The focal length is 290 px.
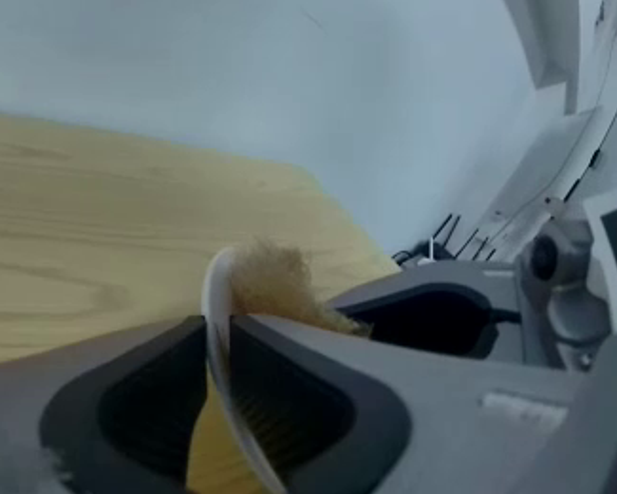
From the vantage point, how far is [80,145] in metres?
0.23

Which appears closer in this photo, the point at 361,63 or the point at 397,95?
the point at 361,63

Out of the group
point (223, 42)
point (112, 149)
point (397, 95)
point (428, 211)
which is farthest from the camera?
point (428, 211)

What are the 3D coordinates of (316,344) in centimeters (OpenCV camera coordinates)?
(0.3, 3.0, 9.2)

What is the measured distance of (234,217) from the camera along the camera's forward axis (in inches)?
11.58

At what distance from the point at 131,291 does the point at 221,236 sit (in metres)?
0.11

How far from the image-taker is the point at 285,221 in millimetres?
343

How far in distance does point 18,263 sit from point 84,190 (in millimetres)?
95

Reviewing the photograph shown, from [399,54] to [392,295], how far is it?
1.686 ft

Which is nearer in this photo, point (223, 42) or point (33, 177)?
point (33, 177)

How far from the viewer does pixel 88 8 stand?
0.536 feet

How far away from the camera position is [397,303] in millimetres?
153

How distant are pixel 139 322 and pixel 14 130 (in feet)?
0.82

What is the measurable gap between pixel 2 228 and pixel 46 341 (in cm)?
9.2

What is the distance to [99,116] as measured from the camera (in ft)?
0.83

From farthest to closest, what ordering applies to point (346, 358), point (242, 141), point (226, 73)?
point (242, 141) > point (226, 73) > point (346, 358)

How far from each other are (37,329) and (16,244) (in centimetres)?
6.7

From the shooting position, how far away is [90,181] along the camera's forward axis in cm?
20.6

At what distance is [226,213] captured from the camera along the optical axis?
0.29 m

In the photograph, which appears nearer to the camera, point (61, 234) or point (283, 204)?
point (61, 234)

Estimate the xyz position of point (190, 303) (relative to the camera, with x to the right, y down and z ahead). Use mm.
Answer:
(-80, 43, 196)

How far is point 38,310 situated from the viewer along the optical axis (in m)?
0.12

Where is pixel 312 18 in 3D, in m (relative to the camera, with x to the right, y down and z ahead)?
(0.027, -0.313, 0.332)
